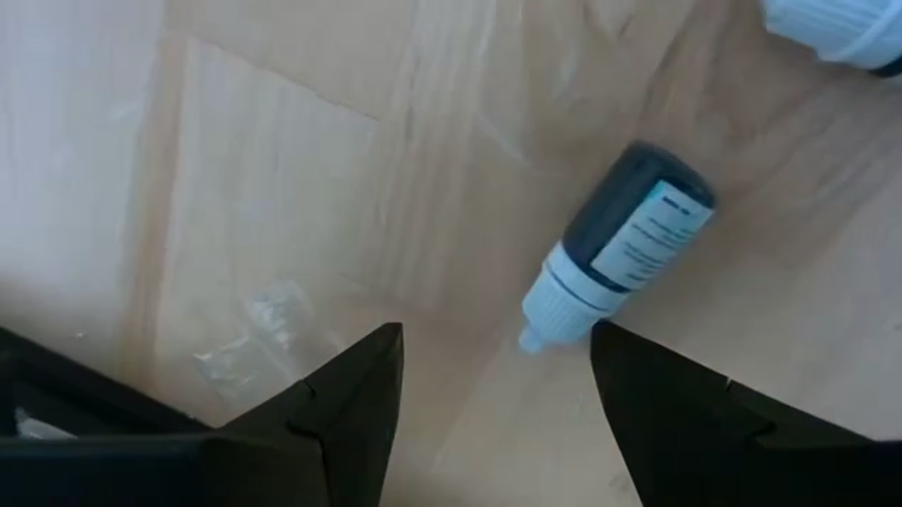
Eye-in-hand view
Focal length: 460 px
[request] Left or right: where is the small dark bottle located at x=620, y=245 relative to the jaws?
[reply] Easy: right.
